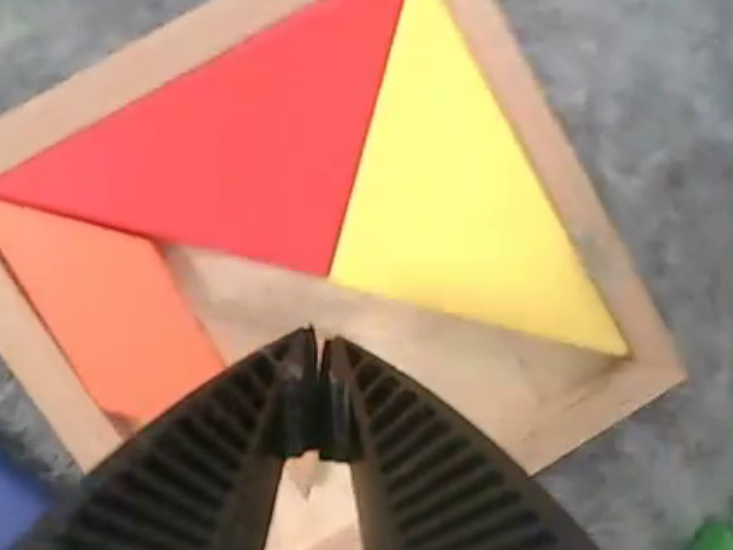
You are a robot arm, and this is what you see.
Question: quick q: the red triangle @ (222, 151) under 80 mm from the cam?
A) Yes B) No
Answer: B

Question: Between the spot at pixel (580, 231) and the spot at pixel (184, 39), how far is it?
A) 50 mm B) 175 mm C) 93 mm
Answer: C

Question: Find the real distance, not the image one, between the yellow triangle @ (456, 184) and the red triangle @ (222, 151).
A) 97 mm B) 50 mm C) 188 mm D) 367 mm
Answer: B

